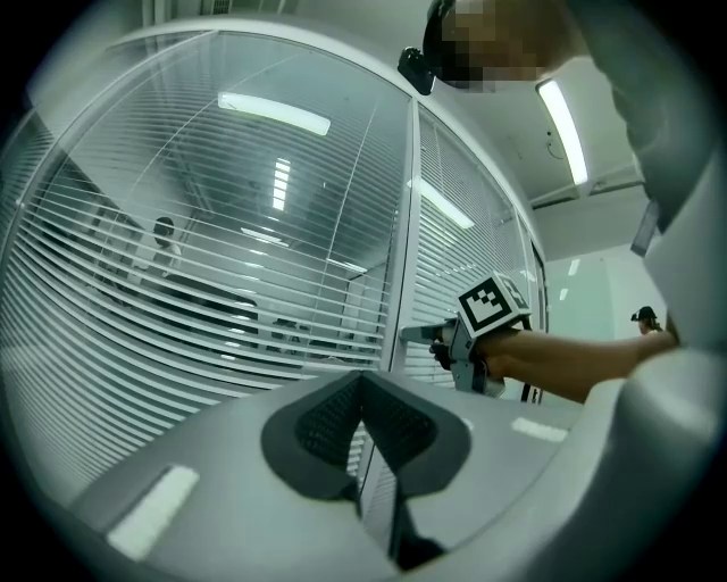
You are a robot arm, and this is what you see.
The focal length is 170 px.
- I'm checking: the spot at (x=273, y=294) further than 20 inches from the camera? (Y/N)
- N
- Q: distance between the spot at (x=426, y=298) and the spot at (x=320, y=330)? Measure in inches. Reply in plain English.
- It comes to 10.4 inches.
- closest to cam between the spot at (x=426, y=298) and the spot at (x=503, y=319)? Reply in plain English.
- That's the spot at (x=503, y=319).
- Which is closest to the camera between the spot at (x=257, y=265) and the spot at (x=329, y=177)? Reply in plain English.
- The spot at (x=257, y=265).
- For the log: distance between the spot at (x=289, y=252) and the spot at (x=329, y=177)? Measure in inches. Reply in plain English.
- About 7.6 inches.
